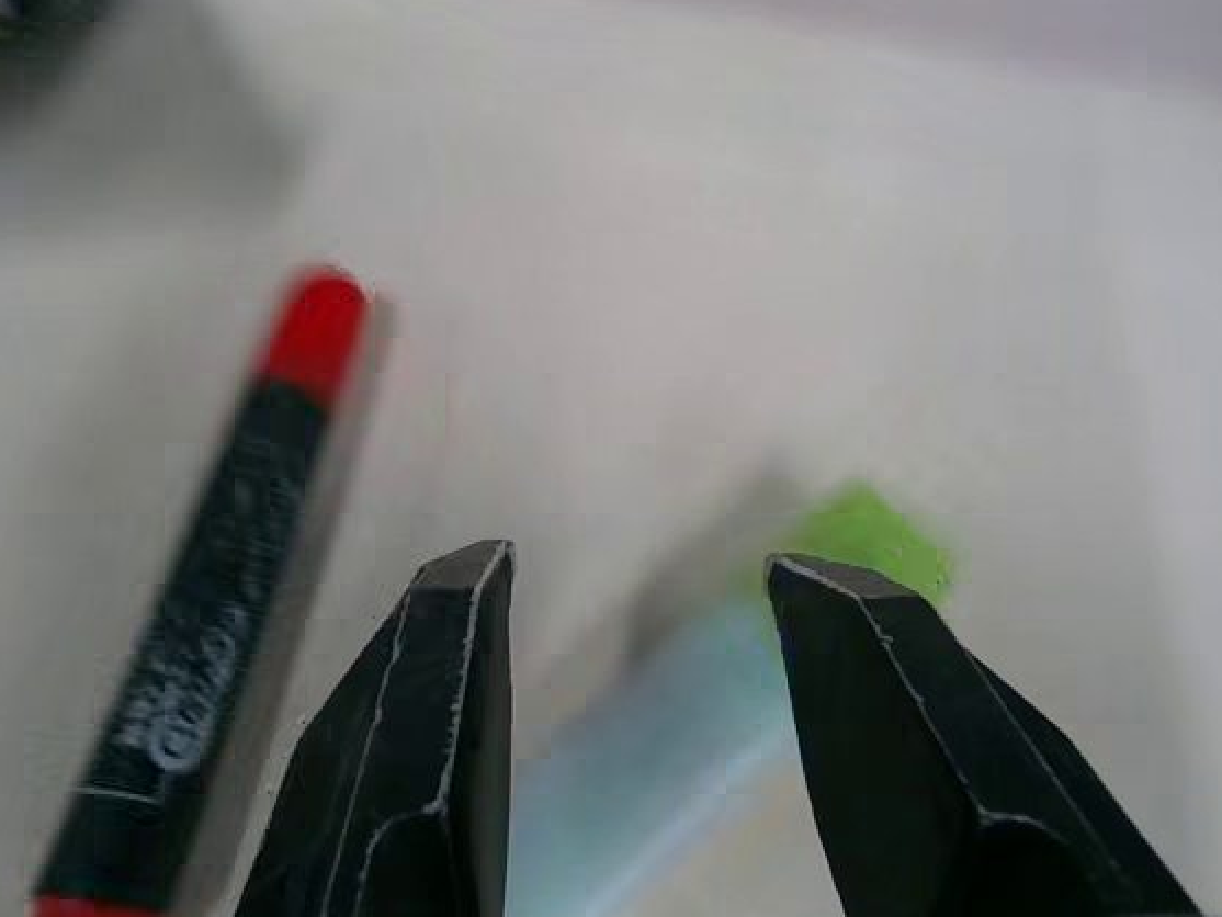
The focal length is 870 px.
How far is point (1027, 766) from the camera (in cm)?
6.3
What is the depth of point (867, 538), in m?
0.141
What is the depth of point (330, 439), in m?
0.170
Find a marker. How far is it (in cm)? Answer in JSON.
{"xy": [106, 889], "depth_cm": 11.9}
